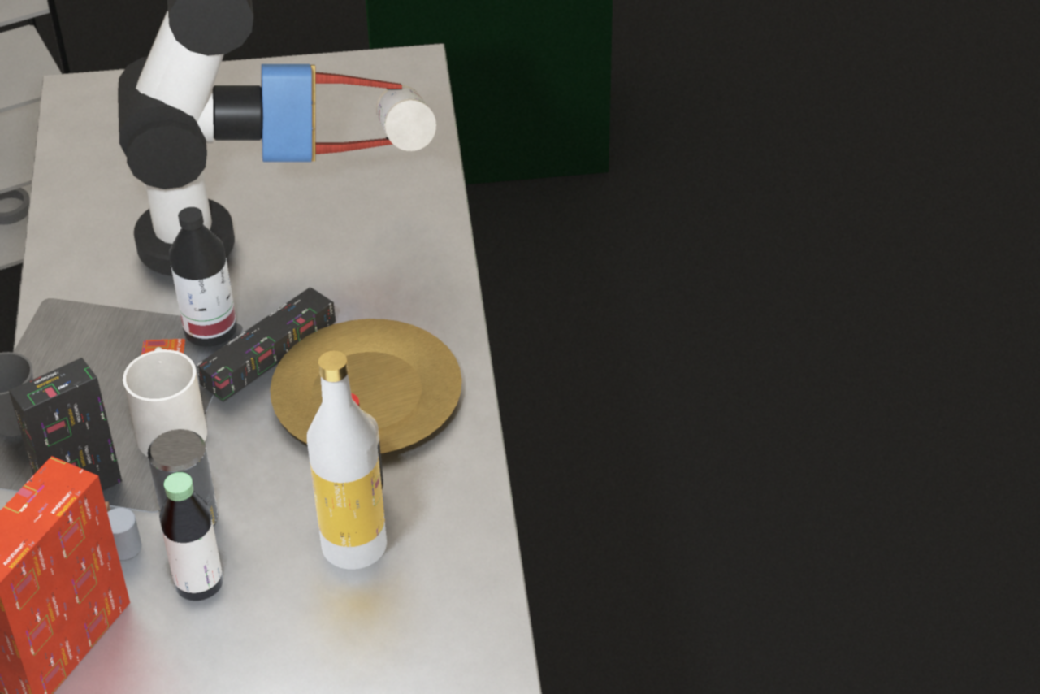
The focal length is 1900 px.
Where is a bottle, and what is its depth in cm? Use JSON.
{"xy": [405, 119], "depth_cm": 241.5}
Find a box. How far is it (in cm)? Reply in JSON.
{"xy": [67, 422], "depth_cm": 218.4}
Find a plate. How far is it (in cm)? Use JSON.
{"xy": [380, 375], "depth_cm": 241.7}
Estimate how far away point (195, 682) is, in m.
2.086
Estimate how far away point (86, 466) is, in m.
2.244
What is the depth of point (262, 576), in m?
2.191
